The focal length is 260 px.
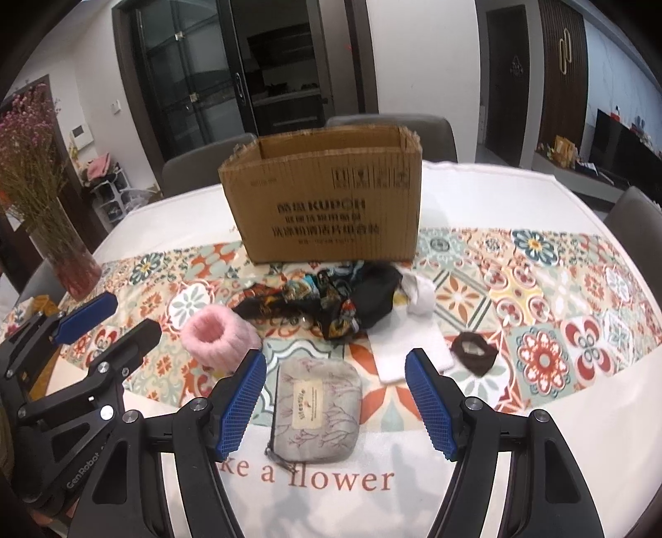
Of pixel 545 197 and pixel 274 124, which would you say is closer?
pixel 545 197

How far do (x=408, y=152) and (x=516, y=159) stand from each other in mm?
3028

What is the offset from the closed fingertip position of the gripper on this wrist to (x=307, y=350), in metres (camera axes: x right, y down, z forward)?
(-0.030, 0.033, 0.133)

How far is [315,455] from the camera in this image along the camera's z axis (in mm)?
175

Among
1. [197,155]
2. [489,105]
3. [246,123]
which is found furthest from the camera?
[489,105]

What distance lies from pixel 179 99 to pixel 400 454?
6.379 feet

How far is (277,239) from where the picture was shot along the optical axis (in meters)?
0.32

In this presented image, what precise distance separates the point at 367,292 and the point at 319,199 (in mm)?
119

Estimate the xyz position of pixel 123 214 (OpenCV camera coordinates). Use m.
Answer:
(-1.570, -0.525, 1.357)

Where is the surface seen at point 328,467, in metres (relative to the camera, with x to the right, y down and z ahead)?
(-0.006, 0.156, 0.178)

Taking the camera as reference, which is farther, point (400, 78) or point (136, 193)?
point (136, 193)

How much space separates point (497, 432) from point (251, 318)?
0.929ft

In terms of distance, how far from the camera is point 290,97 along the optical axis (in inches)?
98.70

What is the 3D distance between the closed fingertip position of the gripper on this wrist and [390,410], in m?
0.12

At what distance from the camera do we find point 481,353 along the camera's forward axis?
0.22 metres

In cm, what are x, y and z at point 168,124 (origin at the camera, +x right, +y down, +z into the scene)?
(-115.1, -111.0, 121.7)

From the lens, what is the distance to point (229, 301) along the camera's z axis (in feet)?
1.06

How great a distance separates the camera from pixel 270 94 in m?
2.64

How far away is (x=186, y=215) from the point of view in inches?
21.35

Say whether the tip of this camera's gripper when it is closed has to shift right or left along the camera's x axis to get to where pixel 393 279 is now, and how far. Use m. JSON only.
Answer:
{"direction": "right", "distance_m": 0.051}

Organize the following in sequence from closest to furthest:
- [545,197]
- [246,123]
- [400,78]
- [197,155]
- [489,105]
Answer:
[545,197]
[197,155]
[400,78]
[246,123]
[489,105]

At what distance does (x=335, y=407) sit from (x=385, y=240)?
200mm

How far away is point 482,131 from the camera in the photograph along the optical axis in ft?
8.57

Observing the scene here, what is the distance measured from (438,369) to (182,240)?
51.0cm

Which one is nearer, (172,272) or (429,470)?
(429,470)

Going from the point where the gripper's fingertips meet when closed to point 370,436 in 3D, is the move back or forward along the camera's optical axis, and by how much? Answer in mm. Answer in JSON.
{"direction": "forward", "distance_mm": 64}

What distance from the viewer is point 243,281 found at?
13.65 inches
